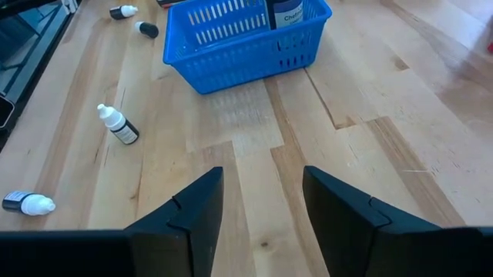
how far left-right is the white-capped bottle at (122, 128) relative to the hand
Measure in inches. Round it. 5 in to the left
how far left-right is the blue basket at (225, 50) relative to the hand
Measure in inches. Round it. 1 in to the left
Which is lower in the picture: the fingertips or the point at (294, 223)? The point at (294, 223)
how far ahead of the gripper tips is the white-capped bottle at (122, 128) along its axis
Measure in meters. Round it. 0.13 m
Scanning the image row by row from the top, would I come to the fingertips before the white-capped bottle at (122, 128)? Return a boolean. False
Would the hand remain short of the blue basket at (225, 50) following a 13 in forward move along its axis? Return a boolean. False
